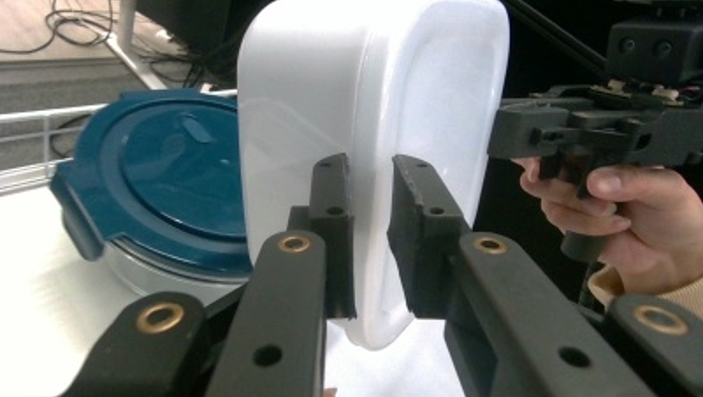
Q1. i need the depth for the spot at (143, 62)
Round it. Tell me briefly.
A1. I'd estimate 173 cm.

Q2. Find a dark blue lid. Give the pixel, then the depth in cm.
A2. (160, 178), 20 cm

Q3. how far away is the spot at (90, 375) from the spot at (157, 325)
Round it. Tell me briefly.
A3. About 1 cm.

